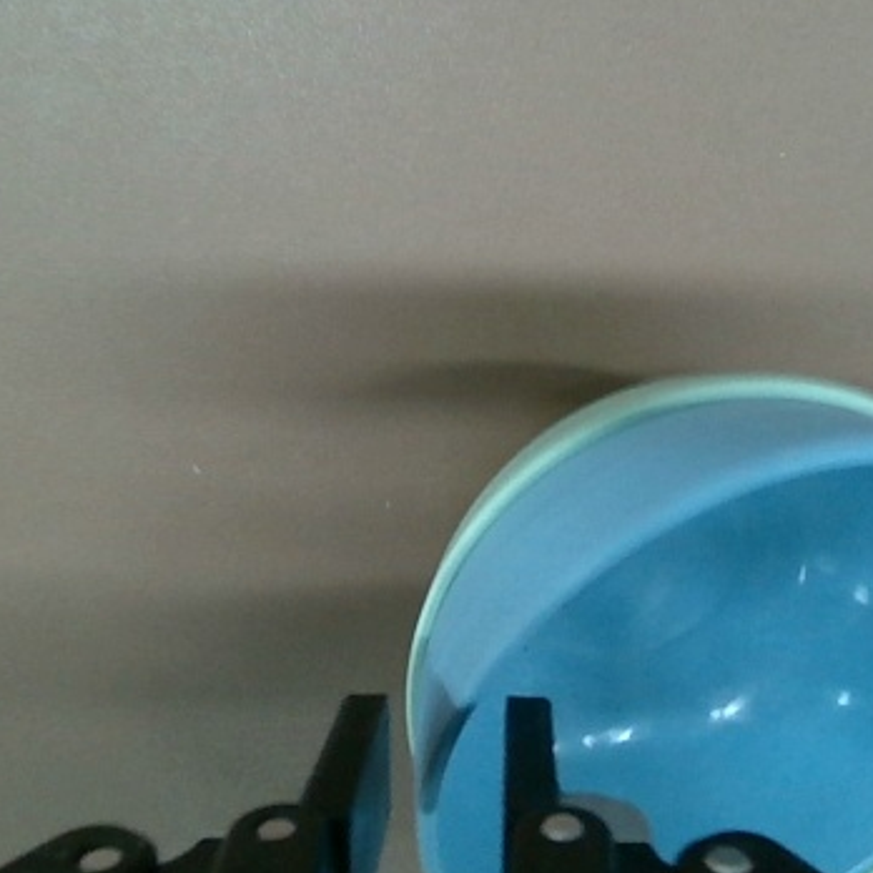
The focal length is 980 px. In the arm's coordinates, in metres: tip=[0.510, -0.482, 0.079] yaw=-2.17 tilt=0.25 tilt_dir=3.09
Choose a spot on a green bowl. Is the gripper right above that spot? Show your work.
Green bowl: pixel (523, 482)
Where the gripper would land: (446, 757)
Offset right in the picture ~ 0.019 m
Offset up in the picture ~ 0.032 m
Picture right, in the arm's axes = (cos(yaw), sin(yaw)) = (cos(-2.17), sin(-2.17)) = (-0.564, -0.826)
Picture up, in the arm's axes = (-sin(yaw), cos(yaw)) = (0.826, -0.564)
Move = offset right * picture right + offset up * picture up = 0.019 * (-0.564, -0.826) + 0.032 * (0.826, -0.564) = (0.016, -0.034) m
Target = tip + move = (0.510, -0.482) + (0.016, -0.034) = (0.526, -0.516) m
Length of the move = sqrt(0.016**2 + (-0.034)**2) = 0.038 m
Lined up (within 0.02 m)? 0.038 >= 0.02, so no
